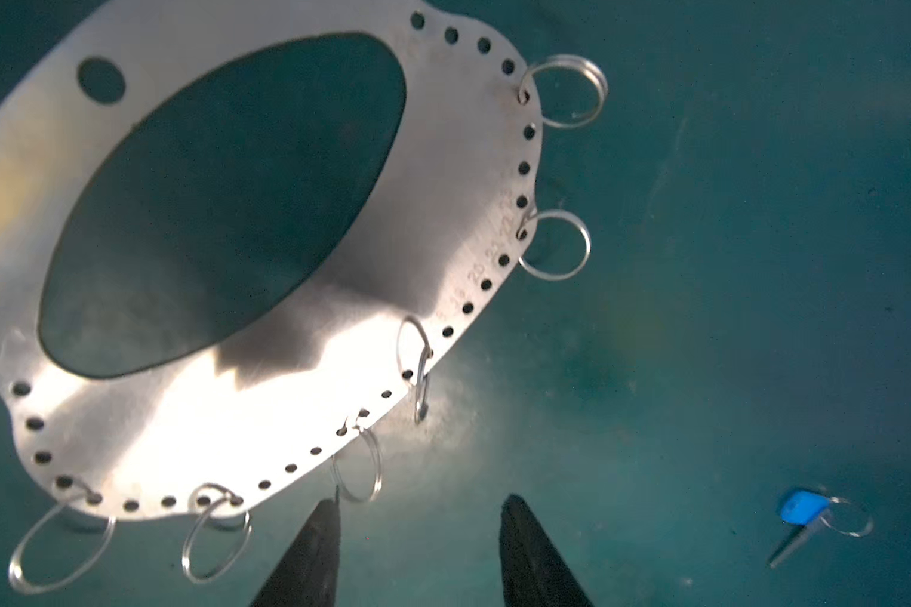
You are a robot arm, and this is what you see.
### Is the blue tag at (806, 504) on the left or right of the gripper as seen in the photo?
right

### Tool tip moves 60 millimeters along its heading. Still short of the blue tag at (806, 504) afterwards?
Yep.

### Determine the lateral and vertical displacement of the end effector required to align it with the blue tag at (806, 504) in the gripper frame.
256 millimeters to the right / 144 millimeters down.

